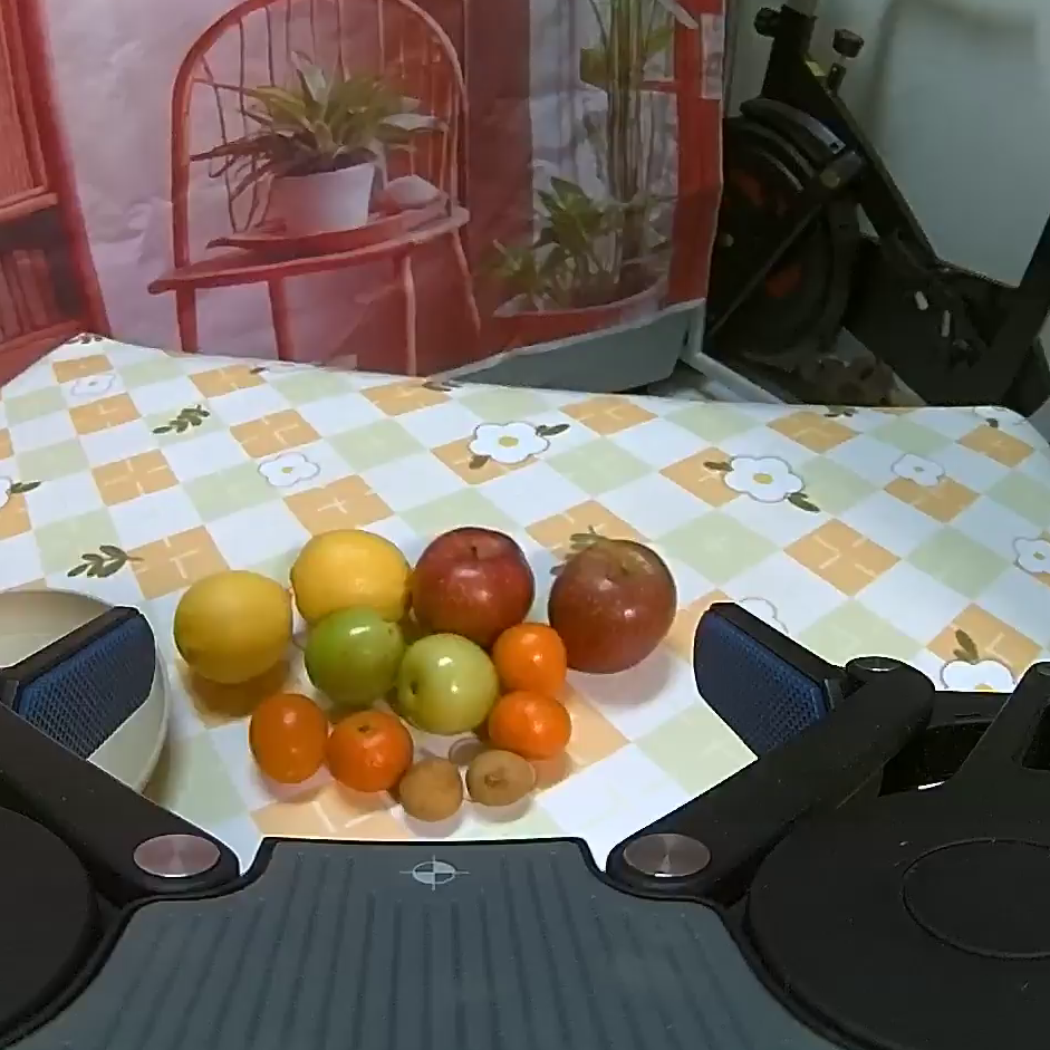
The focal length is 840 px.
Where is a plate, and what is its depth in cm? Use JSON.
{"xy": [0, 625], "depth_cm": 42.3}
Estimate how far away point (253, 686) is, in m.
0.407
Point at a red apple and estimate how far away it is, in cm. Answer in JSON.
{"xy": [471, 580], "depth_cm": 39.2}
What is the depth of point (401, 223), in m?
1.140
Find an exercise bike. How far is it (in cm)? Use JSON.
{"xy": [825, 252], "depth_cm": 130.4}
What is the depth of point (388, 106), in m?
1.053
